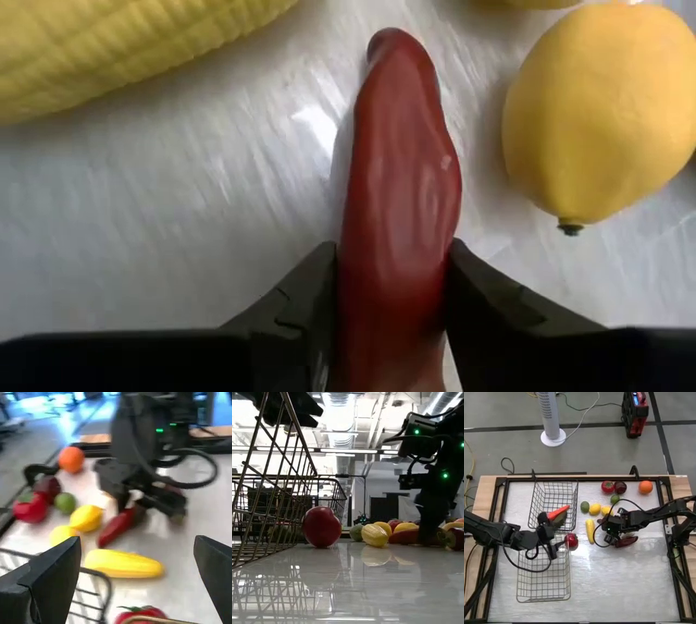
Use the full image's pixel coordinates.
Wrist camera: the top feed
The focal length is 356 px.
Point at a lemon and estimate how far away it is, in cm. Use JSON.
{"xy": [604, 109], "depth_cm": 9.5}
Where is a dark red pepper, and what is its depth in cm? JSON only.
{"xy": [393, 207], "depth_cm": 9.1}
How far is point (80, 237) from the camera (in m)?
0.113
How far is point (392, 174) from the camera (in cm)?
9.3
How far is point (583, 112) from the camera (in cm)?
9.7
